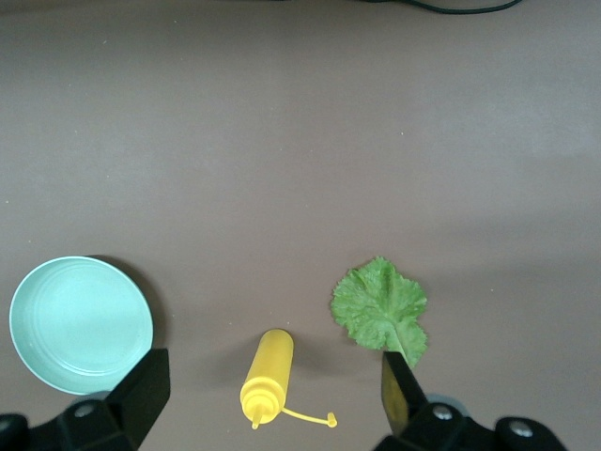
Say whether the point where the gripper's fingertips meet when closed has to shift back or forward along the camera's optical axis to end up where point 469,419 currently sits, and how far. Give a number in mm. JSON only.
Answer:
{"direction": "back", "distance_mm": 59}

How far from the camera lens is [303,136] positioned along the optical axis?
47.7cm

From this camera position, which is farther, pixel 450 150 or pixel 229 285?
pixel 229 285

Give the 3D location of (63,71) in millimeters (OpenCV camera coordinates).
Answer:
(-318, -206, 478)

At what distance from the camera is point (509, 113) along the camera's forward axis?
1.521 feet

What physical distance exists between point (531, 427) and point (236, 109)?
0.46 metres

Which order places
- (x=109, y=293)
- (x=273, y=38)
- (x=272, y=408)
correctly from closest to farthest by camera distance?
1. (x=272, y=408)
2. (x=273, y=38)
3. (x=109, y=293)

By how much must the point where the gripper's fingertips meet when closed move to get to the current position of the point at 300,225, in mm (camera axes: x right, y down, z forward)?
(7, -63, 327)

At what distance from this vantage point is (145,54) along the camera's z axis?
1.546 ft

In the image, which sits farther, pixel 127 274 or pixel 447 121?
pixel 127 274

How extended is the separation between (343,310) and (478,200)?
0.760ft

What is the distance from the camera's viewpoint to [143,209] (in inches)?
19.52

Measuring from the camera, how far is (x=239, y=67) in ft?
1.54

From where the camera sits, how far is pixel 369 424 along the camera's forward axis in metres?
0.52

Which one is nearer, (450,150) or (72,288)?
(450,150)

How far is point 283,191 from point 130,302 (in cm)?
26.3

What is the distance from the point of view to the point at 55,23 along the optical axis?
47.1 cm

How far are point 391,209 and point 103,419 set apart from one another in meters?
0.43

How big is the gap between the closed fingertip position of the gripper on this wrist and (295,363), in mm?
375

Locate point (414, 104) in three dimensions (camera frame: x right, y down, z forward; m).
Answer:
(0.144, -0.158, 0.467)

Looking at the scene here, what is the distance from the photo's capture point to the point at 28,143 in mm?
491

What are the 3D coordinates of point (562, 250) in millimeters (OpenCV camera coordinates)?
(347, 31, 482)

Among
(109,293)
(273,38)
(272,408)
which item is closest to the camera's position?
(272,408)

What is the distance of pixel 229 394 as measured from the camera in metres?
0.52

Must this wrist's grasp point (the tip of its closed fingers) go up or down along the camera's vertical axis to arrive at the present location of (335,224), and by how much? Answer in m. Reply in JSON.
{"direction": "up", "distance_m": 0.064}

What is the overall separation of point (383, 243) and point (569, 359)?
307 millimetres

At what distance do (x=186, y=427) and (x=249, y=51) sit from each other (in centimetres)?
53.7
